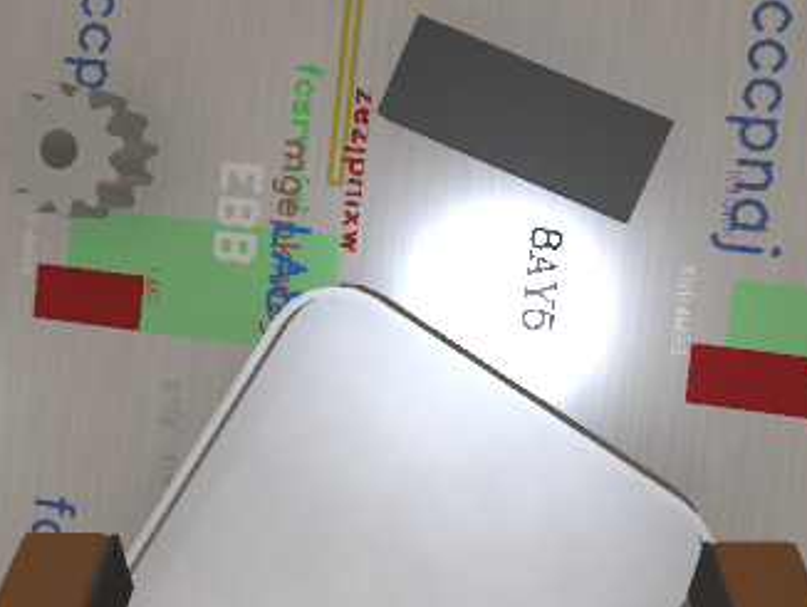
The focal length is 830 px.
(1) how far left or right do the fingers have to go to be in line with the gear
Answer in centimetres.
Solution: Left 10.4 cm
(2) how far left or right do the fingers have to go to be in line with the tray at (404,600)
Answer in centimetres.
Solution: Left 0.4 cm
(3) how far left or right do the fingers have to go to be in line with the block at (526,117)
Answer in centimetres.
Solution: Right 2.8 cm
